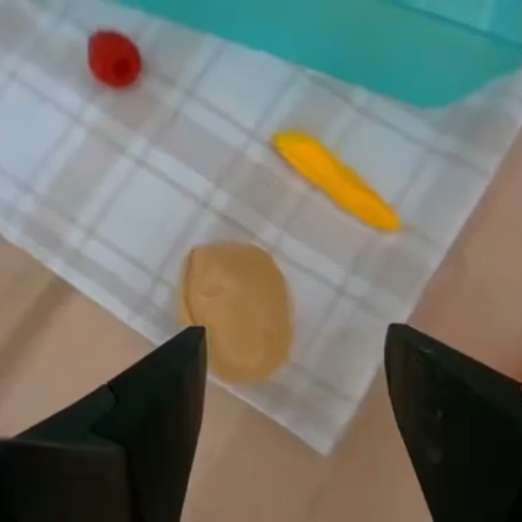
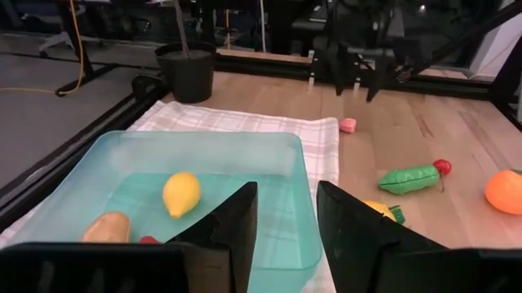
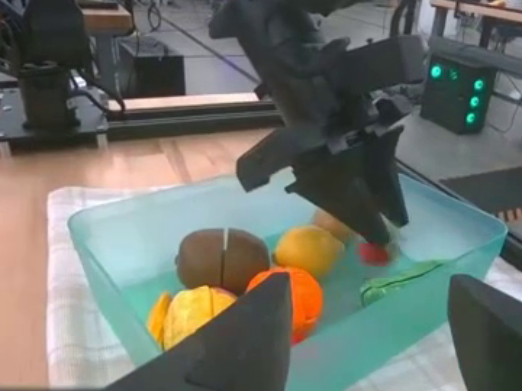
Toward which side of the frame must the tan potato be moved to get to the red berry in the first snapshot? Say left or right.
Left.
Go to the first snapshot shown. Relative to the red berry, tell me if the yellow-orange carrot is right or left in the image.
Right.
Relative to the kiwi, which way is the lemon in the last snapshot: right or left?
Right.
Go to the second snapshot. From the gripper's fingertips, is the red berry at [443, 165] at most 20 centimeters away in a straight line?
No.
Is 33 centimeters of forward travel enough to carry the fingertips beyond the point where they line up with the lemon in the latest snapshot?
Yes.
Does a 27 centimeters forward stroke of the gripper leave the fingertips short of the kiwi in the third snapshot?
No.
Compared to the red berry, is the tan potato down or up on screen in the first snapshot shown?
Down.
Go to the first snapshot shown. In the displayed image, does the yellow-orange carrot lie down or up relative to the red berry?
Down.
